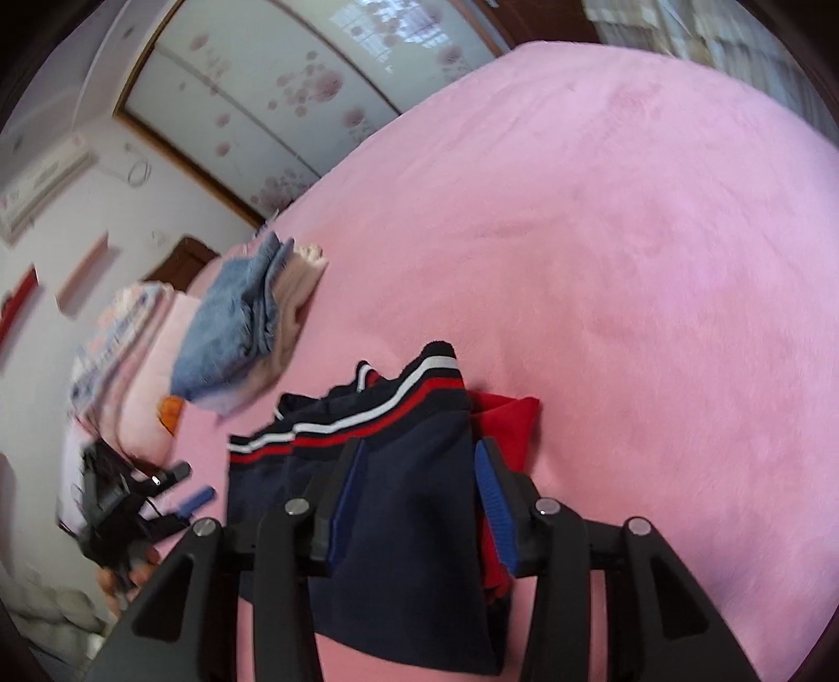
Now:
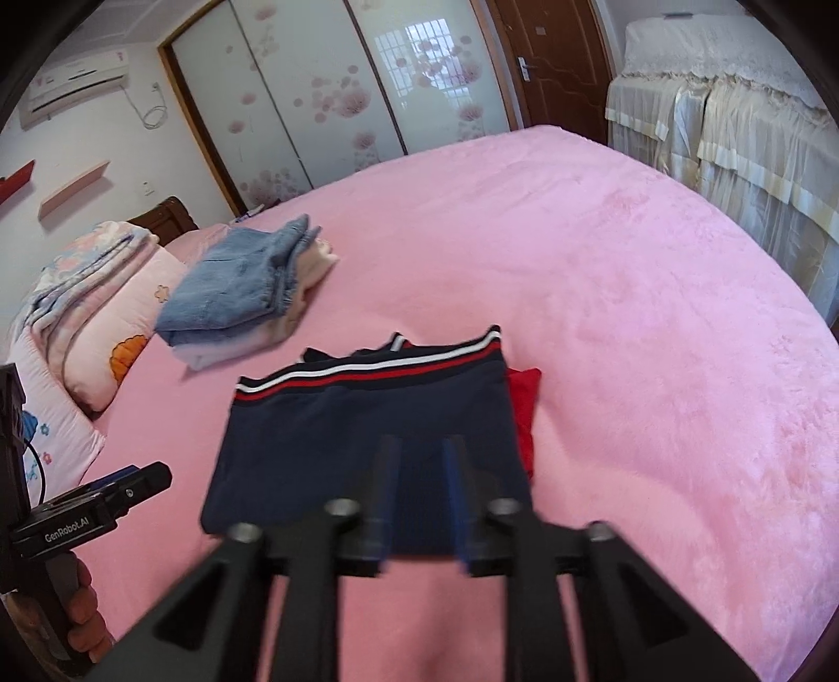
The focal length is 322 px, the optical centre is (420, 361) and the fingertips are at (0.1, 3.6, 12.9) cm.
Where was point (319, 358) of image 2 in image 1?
[298, 403]
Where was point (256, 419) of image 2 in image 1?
[250, 485]
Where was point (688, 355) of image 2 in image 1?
[774, 340]
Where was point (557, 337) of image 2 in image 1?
[564, 333]
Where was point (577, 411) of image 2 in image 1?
[599, 469]
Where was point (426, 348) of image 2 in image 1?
[385, 385]
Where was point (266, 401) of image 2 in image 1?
[254, 466]
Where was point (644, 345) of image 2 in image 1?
[704, 329]
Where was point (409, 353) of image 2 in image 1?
[366, 398]
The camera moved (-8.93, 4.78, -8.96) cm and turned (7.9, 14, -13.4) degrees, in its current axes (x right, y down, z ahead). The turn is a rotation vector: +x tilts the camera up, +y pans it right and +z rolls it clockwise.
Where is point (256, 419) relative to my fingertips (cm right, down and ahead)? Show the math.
Match in image 1: (250, 485)
Lens distortion: too large to triangulate
Depth by eye ≈ 31.3 cm
Right of the camera ≈ -17.8 cm
Down from the camera ≈ 6.3 cm
From the fingertips = (right, down, depth) - fingertips = (-17.8, 6.3, 31.3) - (0.1, 3.6, 12.9) = (-17.9, 2.7, 18.4) cm
If I closed now, would that point be between the fingertips? no
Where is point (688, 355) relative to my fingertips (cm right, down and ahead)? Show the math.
Match in image 1: (774, 340)
Lens distortion: too large to triangulate
Depth by eye ≈ 21.5 cm
Right of the camera ≈ 24.2 cm
Down from the camera ≈ -0.5 cm
From the fingertips = (right, down, depth) - fingertips = (24.2, -0.5, 21.5) - (0.1, 3.6, 12.9) = (24.1, -4.1, 8.6) cm
If I closed now, would that point be between the fingertips? no
